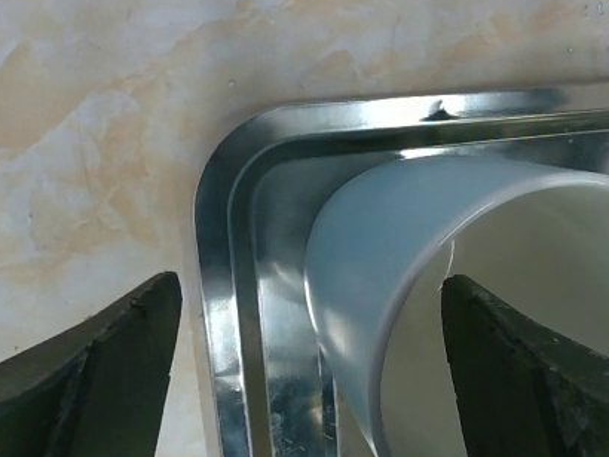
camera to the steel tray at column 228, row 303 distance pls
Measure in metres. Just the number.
0.201
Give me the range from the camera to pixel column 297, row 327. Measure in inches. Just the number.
8.4
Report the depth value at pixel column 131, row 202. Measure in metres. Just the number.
0.193
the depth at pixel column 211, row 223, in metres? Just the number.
0.193
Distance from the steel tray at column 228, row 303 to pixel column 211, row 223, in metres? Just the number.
0.029
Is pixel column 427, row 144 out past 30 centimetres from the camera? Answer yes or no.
no
